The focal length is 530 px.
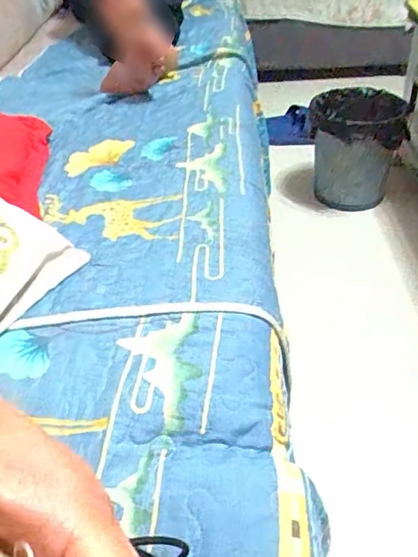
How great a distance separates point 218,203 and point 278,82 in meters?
1.559

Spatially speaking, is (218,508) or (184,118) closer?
(218,508)

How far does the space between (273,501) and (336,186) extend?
3.779 feet

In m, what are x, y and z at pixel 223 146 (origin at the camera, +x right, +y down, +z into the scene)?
(0.023, -0.216, 0.862)

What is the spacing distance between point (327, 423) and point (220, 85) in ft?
2.803

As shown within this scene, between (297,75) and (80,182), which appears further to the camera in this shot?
(297,75)

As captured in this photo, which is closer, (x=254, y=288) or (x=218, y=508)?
(x=218, y=508)

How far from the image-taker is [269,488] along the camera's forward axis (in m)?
0.431

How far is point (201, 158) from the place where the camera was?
0.821 meters

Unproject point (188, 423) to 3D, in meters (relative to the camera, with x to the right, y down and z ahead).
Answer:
(-0.018, 0.128, 0.472)

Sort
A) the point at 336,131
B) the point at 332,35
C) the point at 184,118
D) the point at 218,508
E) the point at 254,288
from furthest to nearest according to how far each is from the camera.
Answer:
the point at 332,35 → the point at 336,131 → the point at 184,118 → the point at 254,288 → the point at 218,508

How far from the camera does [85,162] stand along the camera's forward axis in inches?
33.15

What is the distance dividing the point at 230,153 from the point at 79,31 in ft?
2.951

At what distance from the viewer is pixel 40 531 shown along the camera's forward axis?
5.94 inches

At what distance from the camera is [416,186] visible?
1332 mm

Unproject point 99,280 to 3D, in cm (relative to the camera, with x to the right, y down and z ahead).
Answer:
(-12.5, 0.2, 60.9)

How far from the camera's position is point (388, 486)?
1252 millimetres

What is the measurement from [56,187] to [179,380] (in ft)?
1.390

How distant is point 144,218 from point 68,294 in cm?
16.5

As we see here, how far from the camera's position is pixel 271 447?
0.468 meters

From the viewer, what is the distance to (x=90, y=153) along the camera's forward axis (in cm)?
86.5

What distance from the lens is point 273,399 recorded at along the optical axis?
1.684 feet

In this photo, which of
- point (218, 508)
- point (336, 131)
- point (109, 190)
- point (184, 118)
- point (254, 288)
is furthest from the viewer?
point (336, 131)
